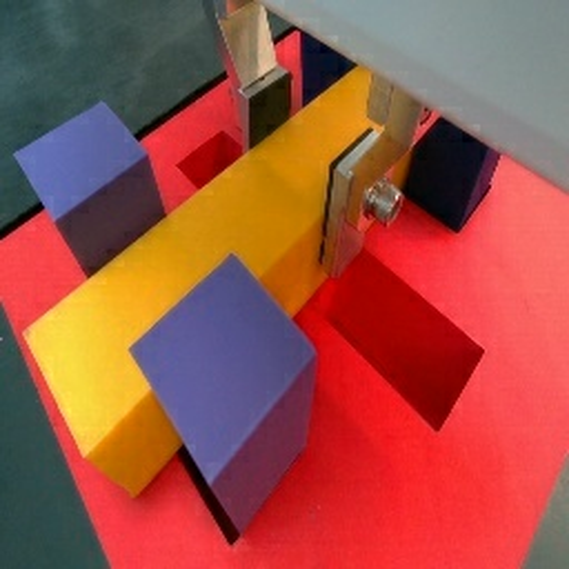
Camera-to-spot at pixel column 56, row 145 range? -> The spot at pixel column 56, row 145 has a depth from the camera of 4.4 in.
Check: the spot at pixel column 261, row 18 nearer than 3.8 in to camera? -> no
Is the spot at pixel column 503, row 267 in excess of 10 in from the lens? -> no
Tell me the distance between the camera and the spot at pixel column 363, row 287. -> The distance from the camera to the spot at pixel column 363, row 287 is 6.7 in.
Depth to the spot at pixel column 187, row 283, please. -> From the viewpoint of this photo, the spot at pixel column 187, row 283 is 4.2 in away.
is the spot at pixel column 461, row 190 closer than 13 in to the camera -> yes
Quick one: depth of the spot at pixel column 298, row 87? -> In camera coordinates, the spot at pixel column 298, row 87 has a depth of 8.9 in.
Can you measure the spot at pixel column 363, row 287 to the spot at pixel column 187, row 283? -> The distance of the spot at pixel column 363, row 287 from the spot at pixel column 187, row 283 is about 3.7 in.
